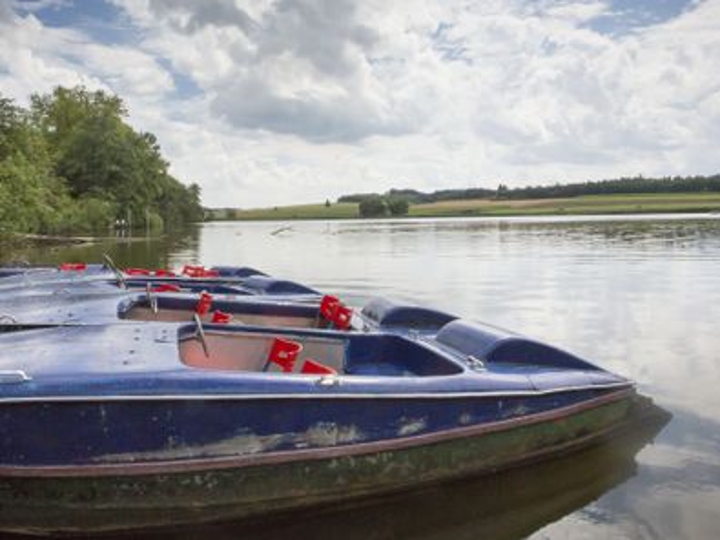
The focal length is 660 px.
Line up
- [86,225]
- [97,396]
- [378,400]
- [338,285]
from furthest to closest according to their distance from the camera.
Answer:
[86,225], [338,285], [378,400], [97,396]

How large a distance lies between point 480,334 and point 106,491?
402 cm

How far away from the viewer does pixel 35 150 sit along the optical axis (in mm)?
51895

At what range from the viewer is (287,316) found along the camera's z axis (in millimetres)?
8998

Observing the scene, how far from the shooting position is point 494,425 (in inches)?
226

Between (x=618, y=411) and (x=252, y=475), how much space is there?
4032mm

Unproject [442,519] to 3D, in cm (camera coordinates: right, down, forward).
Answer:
(64, 195, 525)

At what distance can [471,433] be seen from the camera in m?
5.63

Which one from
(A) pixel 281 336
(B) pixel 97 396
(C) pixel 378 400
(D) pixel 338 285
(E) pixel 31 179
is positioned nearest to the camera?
(B) pixel 97 396

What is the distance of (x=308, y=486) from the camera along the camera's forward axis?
5.02 metres

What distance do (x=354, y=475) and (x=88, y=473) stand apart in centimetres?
197

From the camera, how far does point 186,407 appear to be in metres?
4.47

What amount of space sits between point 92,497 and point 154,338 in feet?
4.89

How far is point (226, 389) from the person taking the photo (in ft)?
15.0

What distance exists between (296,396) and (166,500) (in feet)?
3.80

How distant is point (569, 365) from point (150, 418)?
4286 mm

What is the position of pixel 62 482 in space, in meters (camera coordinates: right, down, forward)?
(-2.00, 1.43, 4.35)

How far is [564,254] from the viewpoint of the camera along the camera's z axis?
29695mm

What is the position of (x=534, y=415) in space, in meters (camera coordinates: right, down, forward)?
(1.56, 1.30, 6.03)

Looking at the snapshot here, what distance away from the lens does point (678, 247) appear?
31.7 m

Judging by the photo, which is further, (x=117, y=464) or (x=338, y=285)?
(x=338, y=285)

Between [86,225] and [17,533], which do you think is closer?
[17,533]

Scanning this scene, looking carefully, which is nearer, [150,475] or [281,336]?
[150,475]
